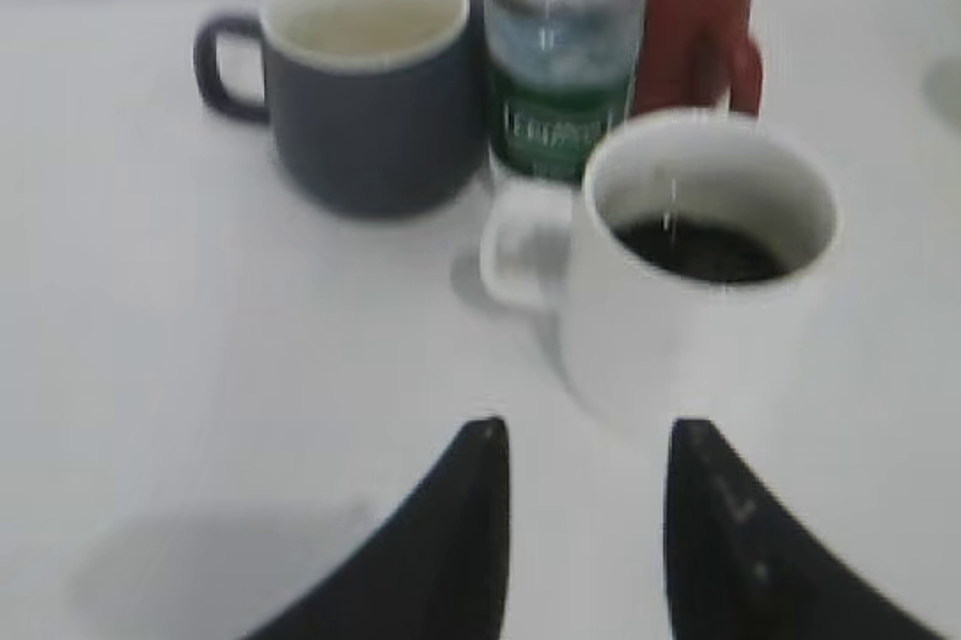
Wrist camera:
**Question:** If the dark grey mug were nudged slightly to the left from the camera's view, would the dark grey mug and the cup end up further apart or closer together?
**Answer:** further apart

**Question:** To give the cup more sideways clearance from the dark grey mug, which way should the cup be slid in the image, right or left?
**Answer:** right

